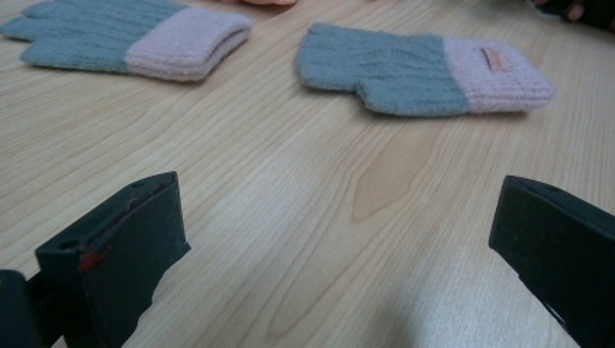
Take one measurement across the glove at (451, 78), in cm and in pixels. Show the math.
Real span ≈ 15.4 cm
Edge pixels: (298, 63), (552, 89)
Apparent span = √((552 − 298)² + (89 − 63)²) = 255 px
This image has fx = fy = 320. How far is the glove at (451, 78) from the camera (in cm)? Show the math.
Distance = focal length × real span ÷ apparent span = 320 × 15.4 ÷ 255 = 19.3 cm
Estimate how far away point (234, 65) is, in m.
0.21
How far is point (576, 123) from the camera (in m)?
0.20
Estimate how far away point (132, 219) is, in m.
0.07
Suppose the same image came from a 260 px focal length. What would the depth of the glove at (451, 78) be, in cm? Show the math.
Distance = focal length × real span ÷ apparent span = 260 × 15.4 ÷ 255 = 15.7 cm
